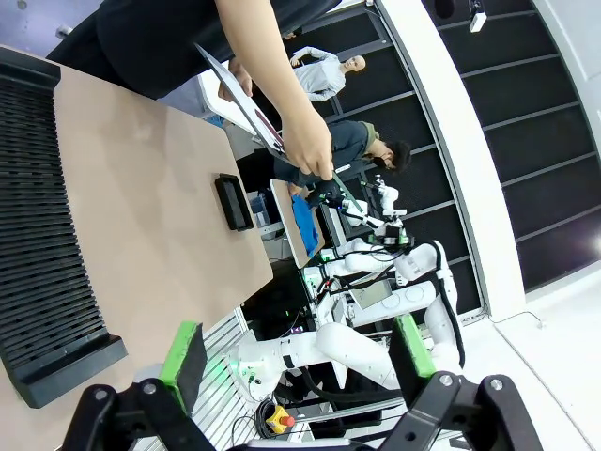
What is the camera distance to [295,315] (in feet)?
7.603

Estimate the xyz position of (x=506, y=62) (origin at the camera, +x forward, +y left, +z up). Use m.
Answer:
(3.951, -3.062, 2.491)

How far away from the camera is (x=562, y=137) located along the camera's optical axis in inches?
154.59

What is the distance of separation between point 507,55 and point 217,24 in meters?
5.123

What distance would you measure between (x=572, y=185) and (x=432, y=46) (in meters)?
2.998

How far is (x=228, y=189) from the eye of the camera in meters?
1.062

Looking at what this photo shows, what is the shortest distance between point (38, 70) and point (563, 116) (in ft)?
19.146

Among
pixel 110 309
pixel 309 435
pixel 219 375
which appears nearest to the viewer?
pixel 110 309

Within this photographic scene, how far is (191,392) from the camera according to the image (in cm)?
12.2

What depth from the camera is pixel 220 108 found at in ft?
4.172

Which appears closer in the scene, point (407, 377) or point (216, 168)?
point (407, 377)

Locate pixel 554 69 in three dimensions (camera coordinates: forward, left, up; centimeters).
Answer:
(376.4, -393.8, 249.9)

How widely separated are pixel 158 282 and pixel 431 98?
4.588 m

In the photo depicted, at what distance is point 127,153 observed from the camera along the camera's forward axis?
63.2cm

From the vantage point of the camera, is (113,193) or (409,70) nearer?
(113,193)

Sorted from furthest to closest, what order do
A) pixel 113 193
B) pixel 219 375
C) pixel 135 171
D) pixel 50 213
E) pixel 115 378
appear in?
1. pixel 219 375
2. pixel 135 171
3. pixel 113 193
4. pixel 115 378
5. pixel 50 213

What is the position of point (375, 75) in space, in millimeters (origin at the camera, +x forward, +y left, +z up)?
(4602, -1111, 2292)

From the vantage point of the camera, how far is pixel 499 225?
4.206 metres

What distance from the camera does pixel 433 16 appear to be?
409.0cm

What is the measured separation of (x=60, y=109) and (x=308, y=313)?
1923 millimetres

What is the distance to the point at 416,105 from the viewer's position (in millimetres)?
4543

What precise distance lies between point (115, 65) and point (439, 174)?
4708 mm
